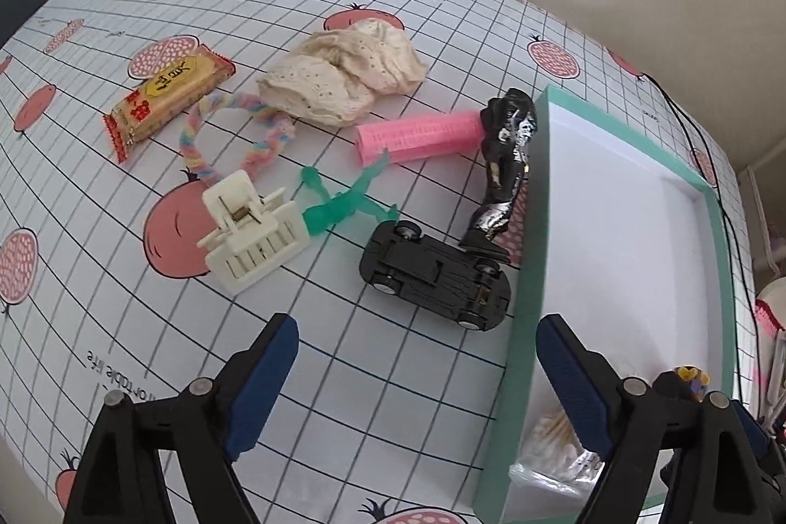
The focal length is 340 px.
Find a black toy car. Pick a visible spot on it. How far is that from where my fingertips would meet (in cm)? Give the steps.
Where the fingertips would meet: pixel (414, 315), depth ≈ 13.1 cm
Black toy car: pixel (463, 286), depth ≈ 16.0 cm
Forward = object depth - fingertip depth = 16.0 - 13.1 = 2.9 cm
Right of the fingertips ≈ 2.4 cm
Down from the fingertips ≈ -0.6 cm
Straight-line distance = √(forward² + right² + down²) = √(2.9² + 2.4² + (-0.6)²) = 3.8 cm
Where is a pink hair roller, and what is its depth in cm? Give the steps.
Location: (423, 136)
Edges: (417, 116), (423, 158)
Apparent size = √((423 - 417)² + (158 - 116)²) = 42 px
Physical size ≈ 2.5 cm
Depth = focal length × physical size / apparent size = 340 × 2.5 / 42 = 20.2 cm
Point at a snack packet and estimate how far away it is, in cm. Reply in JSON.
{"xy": [187, 79], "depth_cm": 16.9}
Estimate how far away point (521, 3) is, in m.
0.352
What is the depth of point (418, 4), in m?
0.294
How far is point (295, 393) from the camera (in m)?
0.143
